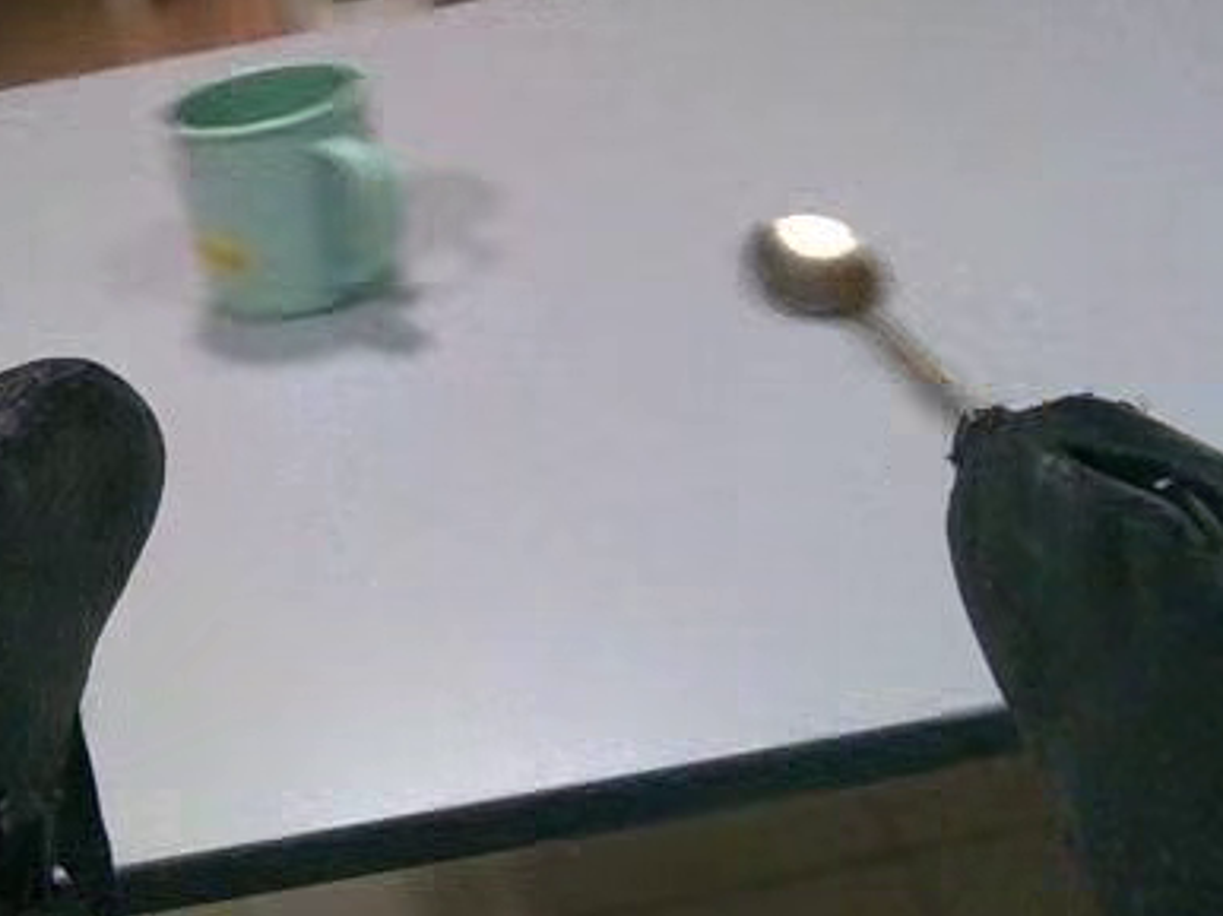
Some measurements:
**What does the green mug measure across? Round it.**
7 cm

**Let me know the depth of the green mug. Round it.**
43 cm

